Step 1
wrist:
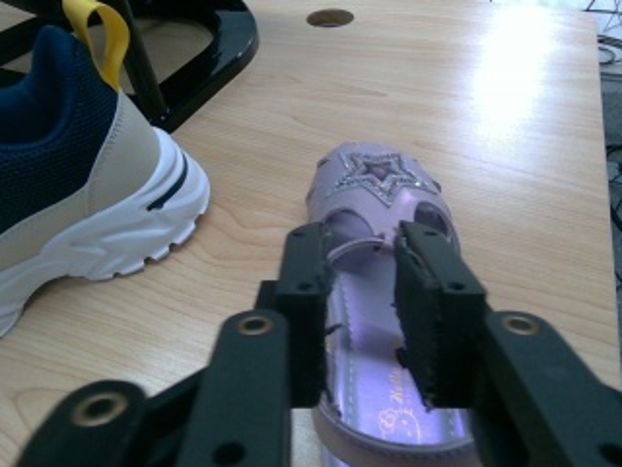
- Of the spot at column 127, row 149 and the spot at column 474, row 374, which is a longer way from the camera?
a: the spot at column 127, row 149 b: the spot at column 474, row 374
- a
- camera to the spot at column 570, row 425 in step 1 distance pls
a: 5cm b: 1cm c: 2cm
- a
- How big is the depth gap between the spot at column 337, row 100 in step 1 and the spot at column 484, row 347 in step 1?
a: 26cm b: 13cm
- a
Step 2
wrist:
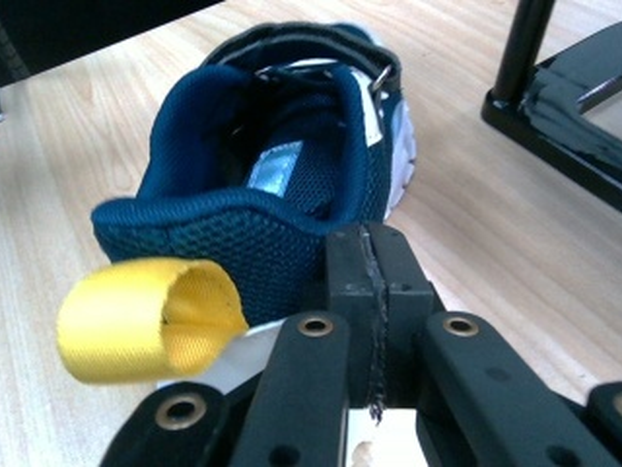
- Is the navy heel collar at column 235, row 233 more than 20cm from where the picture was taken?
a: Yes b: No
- b
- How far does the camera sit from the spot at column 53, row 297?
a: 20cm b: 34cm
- a
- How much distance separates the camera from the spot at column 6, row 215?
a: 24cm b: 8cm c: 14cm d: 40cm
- a
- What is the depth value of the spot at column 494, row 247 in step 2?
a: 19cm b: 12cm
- a
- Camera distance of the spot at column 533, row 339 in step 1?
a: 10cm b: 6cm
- b
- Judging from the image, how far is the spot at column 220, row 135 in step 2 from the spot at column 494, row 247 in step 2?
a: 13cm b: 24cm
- a
